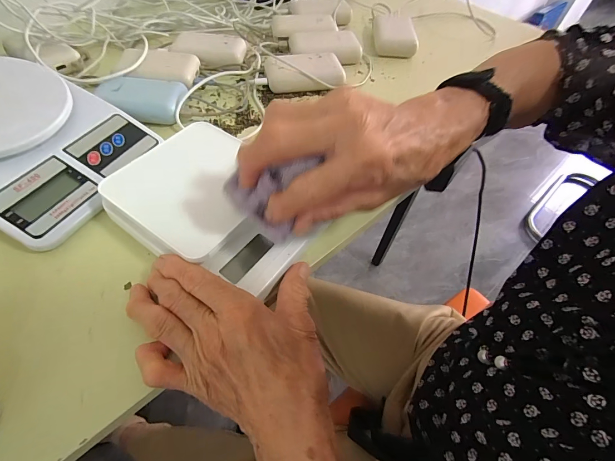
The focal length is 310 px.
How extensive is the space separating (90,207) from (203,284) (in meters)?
0.151

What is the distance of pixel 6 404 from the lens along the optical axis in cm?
19.2

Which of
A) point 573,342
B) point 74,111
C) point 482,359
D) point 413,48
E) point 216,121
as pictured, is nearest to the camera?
point 573,342

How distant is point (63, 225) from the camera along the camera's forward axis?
0.264 metres

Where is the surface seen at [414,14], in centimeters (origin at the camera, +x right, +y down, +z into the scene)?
(19.6, -39.7, 58.5)

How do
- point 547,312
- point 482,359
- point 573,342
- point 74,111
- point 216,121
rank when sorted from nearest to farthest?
1. point 573,342
2. point 547,312
3. point 482,359
4. point 74,111
5. point 216,121

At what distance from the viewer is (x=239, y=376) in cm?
18.8

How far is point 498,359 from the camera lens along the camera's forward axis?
25.5cm

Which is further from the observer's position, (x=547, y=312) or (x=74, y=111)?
(x=74, y=111)

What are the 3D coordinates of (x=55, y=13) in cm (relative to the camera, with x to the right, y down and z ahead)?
(-36.1, -30.9, 43.7)

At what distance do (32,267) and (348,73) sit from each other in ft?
1.445

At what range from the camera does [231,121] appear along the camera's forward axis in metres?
0.378

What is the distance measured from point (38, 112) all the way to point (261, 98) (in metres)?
0.238

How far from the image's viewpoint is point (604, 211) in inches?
10.14

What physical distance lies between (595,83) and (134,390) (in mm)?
428

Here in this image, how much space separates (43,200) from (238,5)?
0.473 metres

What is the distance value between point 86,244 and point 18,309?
6.6 centimetres

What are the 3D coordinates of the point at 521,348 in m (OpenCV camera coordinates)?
(0.169, 0.094, 0.254)

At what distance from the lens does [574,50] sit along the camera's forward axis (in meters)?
0.286

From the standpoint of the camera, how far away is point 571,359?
20.5cm

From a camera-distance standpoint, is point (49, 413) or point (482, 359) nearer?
point (49, 413)

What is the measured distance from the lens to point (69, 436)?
18.6cm

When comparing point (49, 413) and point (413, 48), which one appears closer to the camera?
point (49, 413)
